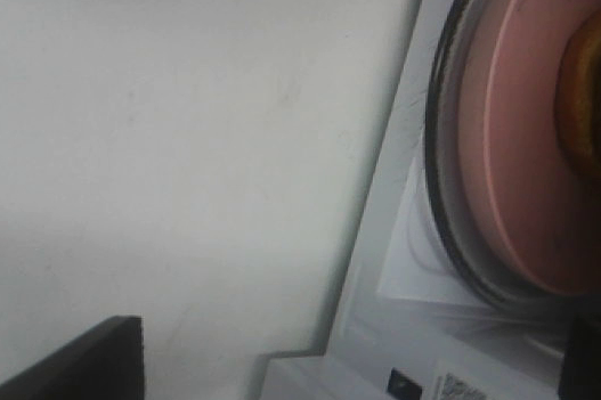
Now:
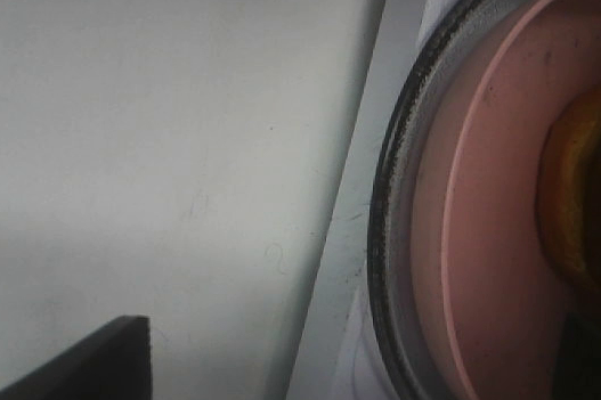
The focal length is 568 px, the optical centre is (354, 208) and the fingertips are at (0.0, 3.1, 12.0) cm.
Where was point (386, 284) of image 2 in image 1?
[437, 152]
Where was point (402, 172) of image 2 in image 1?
[452, 65]
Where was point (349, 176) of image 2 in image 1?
[408, 72]
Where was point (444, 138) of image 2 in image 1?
[488, 32]
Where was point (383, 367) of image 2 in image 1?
[433, 223]
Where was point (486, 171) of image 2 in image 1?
[516, 74]
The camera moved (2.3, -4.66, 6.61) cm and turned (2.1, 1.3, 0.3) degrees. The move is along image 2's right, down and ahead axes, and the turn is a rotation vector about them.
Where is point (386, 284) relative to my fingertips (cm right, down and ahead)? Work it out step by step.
Same point in image 1: (437, 152)
Lens distortion: small
With the camera's turn undone = (437, 152) rotated by (-2.1, -1.3, -0.3) degrees = (423, 173)
Parallax in y = 173 - 284 = -111 px
Pixels from centre = 173 - 208 = -35 px
Depth = (focal length * move down - pixels from centre * move ahead) / parallax = (568 * (-4.66) - (-35) * 6.61) / (-111) = (-2646.88 - (-231.35)) / (-111) = -2415.53 / (-111) = 21.8 cm
Right of the camera = (x - centre x) * depth / focal length = (386 - 354) * 21.8 / 568 = 1.2 cm
Down from the camera = (y - centre y) * depth / focal length = (284 - 208) * 21.8 / 568 = 2.9 cm
Offset = (right, down, depth) - fingertips = (1.2, 2.9, 21.8) - (0.0, 3.1, 12.0) = (1.2, -0.2, 9.8) cm
Between the fingers? no
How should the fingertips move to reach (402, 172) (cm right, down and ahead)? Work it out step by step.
Same point in image 1: (452, 65)
Lens distortion: small
With the camera's turn undone = (452, 65) rotated by (-2.1, -1.3, -0.3) degrees = (437, 87)
Parallax in y = 87 - 172 = -85 px
Pixels from centre = 87 - 208 = -121 px
Depth = (focal length * move down - pixels from centre * move ahead) / parallax = (568 * (-4.66) - (-121) * 6.61) / (-85) = (-2646.88 - (-799.81)) / (-85) = -1847.07 / (-85) = 21.7 cm
Right of the camera = (x - centre x) * depth / focal length = (402 - 354) * 21.7 / 568 = 1.8 cm
Down from the camera = (y - centre y) * depth / focal length = (172 - 208) * 21.7 / 568 = -1.4 cm
Offset = (right, down, depth) - fingertips = (1.8, -1.4, 21.7) - (0.0, 3.1, 12.0) = (1.8, -4.5, 9.7) cm
Between the fingers? no
